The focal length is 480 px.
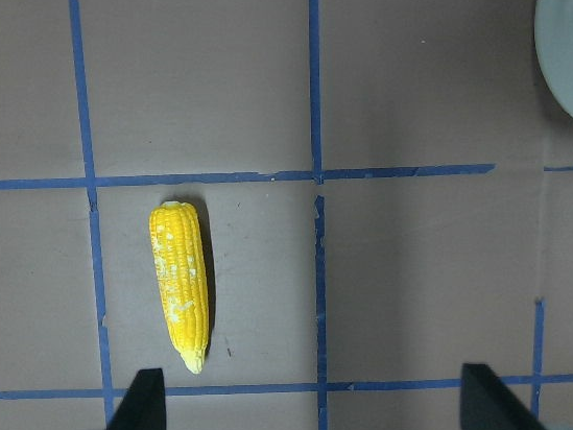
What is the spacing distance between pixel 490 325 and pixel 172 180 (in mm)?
381

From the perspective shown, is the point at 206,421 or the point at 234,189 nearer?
the point at 234,189

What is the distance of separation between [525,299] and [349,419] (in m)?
0.237

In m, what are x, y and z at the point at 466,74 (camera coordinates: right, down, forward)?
(0.183, -0.143, 0.497)

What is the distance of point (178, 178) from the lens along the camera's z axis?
506mm

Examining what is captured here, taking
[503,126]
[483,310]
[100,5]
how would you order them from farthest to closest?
1. [483,310]
2. [503,126]
3. [100,5]

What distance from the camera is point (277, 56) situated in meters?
0.488

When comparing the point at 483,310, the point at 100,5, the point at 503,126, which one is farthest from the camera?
the point at 483,310

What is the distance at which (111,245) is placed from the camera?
51.7 cm

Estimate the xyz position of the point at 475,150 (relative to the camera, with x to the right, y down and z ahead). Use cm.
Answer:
(19.7, -6.7, 51.1)

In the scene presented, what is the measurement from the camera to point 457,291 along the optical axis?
0.536m

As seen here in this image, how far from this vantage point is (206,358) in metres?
0.542

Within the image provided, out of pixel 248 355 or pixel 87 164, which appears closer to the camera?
pixel 87 164

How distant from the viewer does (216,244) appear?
1.708 feet

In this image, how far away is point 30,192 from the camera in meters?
0.504

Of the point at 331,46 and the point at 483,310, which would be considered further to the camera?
the point at 483,310

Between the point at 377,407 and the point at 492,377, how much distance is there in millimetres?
456

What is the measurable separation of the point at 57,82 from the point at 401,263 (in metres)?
0.407

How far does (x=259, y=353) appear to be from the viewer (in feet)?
1.779

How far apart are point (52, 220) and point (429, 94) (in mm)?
417

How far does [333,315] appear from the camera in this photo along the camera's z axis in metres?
0.537

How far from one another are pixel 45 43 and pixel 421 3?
0.381 meters

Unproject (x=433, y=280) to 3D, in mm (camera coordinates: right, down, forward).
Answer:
(160, 71, 533)
